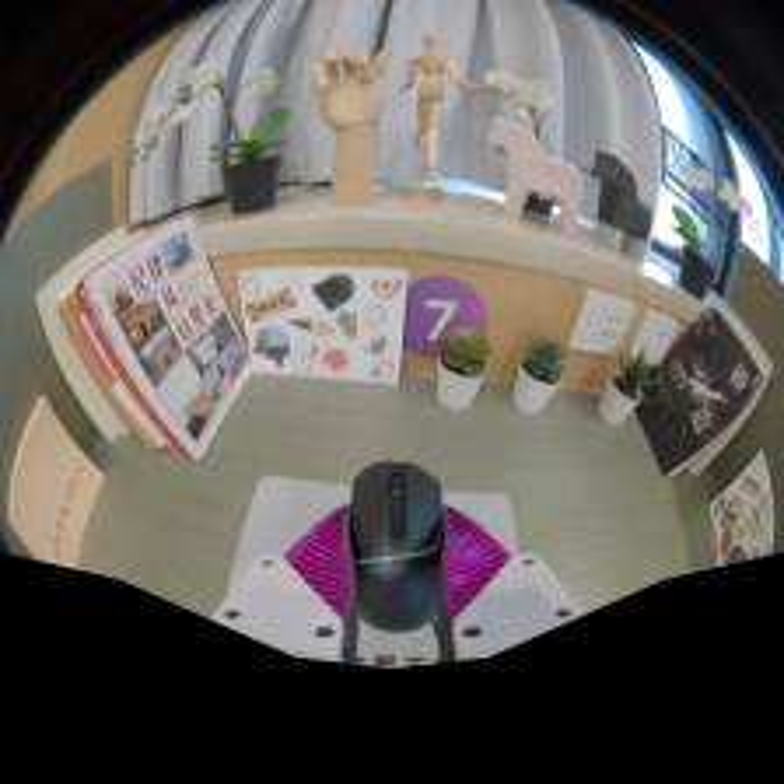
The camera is 27.2 cm above the tabletop.
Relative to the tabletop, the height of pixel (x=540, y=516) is 0.0 cm.
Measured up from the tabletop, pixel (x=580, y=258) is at 19.8 cm.
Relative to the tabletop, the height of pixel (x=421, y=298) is 11.3 cm.
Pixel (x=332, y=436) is 0.0 cm above the tabletop.
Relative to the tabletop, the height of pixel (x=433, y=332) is 6.9 cm.
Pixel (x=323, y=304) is 10.2 cm above the tabletop.
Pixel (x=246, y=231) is 19.6 cm above the tabletop.
